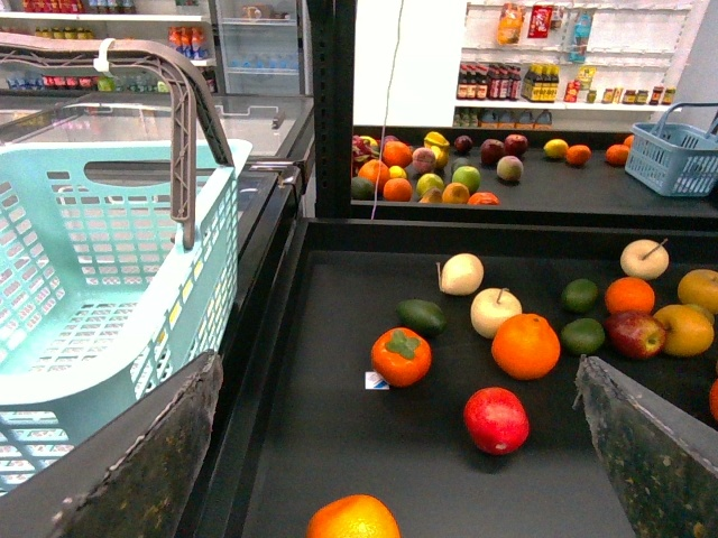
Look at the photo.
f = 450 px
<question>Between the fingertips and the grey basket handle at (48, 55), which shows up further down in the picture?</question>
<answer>In the picture, the fingertips appear further down.</answer>
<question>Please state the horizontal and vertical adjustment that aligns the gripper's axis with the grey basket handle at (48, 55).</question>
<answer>That's 209 mm left and 48 mm up.</answer>
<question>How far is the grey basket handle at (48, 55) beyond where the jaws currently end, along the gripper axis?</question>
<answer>Close to 242 mm.</answer>
